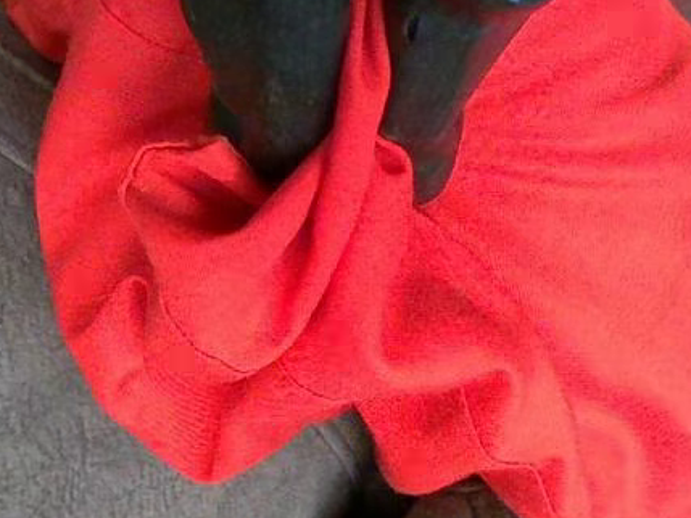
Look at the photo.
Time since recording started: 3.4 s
(1) How far does pixel (26, 365) sit from the spot @ (266, 235)? Roughly is fine.
Solution: about 8 centimeters
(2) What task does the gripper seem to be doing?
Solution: Handling a piece of clothing
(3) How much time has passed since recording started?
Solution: 3.4 seconds have passed since recording started.
(4) is the camera less than 2.9 centimeters away from the spot @ (266, 235)
Return a boolean.
Solution: false
(5) From this vantage point, how far off is pixel (509, 274)? Roughly is fine.
Solution: about 11 centimeters
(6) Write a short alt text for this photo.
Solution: Dark gripper fingers hold a fold of a crumpled red knit garment over a grey surface.
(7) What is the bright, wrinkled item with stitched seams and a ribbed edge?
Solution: A red knit garment
